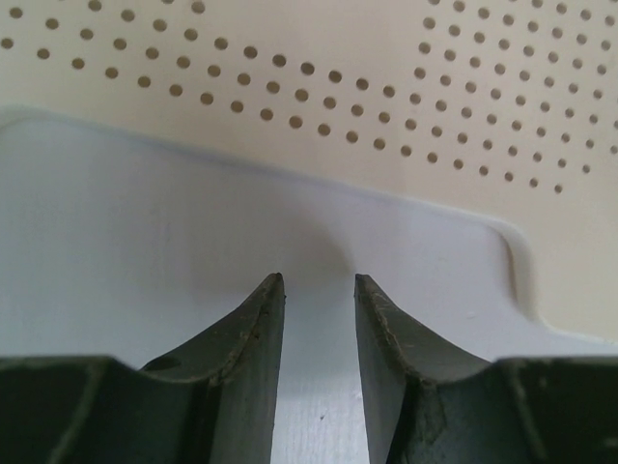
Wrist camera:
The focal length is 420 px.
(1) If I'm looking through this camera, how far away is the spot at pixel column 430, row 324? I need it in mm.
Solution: 162 mm.
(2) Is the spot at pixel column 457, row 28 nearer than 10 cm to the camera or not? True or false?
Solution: False.
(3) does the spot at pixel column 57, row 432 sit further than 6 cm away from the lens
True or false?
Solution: False.
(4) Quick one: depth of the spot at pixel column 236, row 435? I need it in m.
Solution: 0.065 m or so.
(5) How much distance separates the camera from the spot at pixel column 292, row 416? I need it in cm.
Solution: It's 15.4 cm away.
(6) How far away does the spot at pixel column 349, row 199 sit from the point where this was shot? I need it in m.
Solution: Roughly 0.157 m from the viewpoint.
